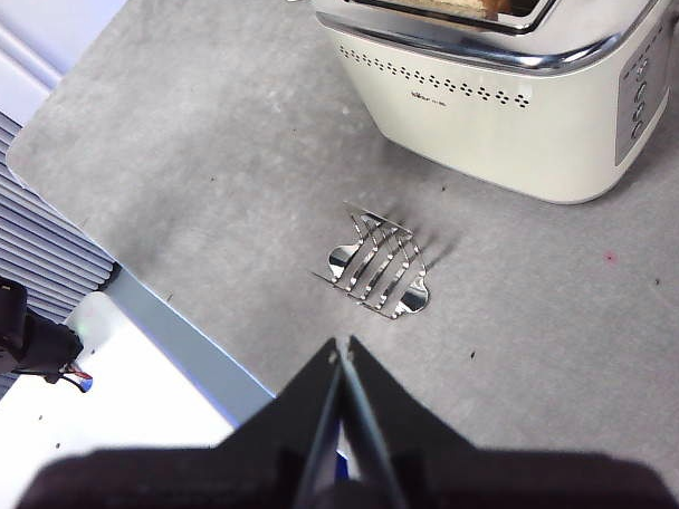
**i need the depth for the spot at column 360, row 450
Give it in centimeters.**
Its depth is about 10.0 cm.

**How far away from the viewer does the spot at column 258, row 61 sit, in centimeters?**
It's roughly 69.3 cm from the lens.

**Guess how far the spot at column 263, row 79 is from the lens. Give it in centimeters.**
The camera is 67.3 cm from the spot at column 263, row 79.

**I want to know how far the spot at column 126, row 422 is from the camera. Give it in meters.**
It's roughly 0.551 m from the lens.

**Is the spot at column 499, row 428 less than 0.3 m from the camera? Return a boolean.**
false

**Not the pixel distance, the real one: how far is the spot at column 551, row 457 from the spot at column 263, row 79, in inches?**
26.7 in

